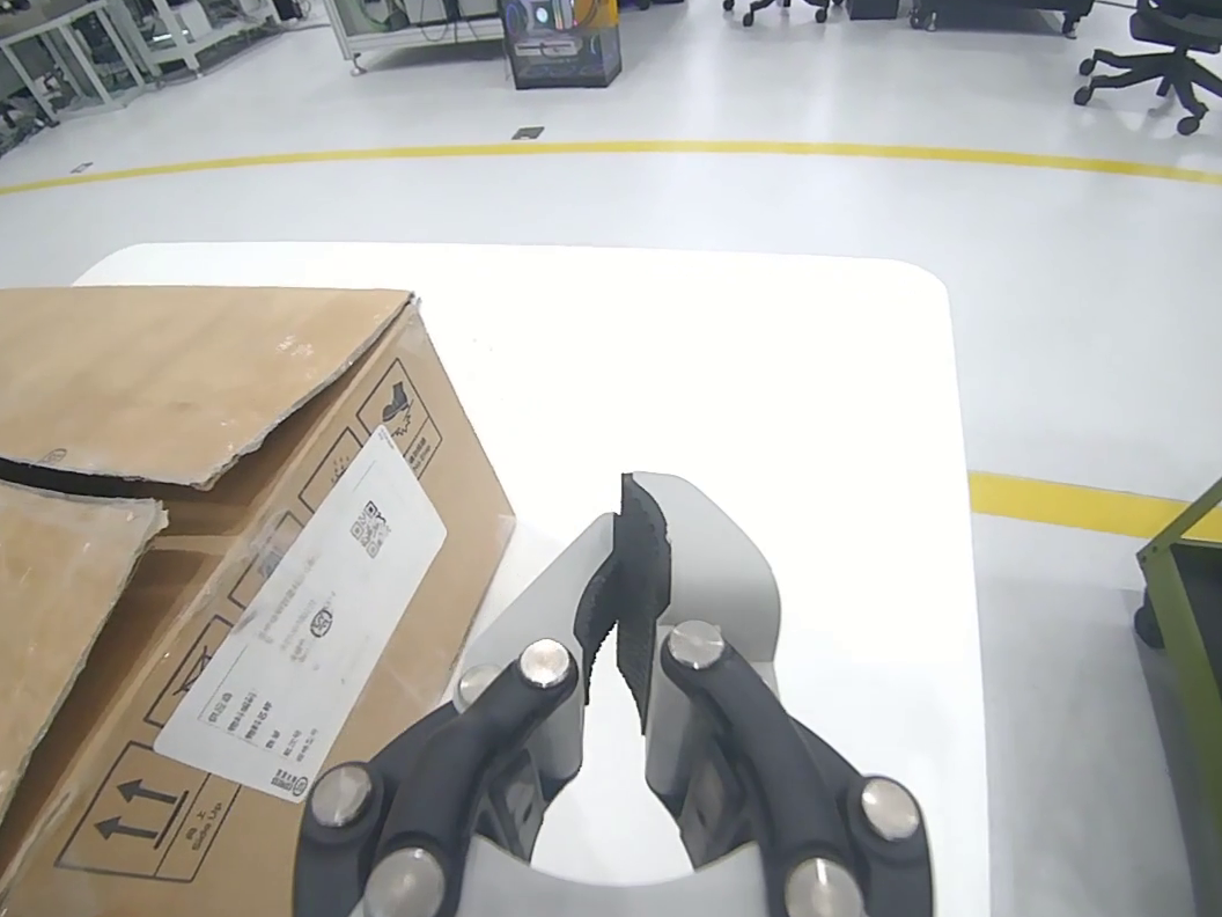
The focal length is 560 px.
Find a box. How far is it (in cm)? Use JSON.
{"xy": [135, 455], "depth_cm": 17.2}
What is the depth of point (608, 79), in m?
2.391
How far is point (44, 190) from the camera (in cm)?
264.1
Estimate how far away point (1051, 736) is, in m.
0.797
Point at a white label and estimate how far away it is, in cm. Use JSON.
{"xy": [259, 718], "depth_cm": 19.1}
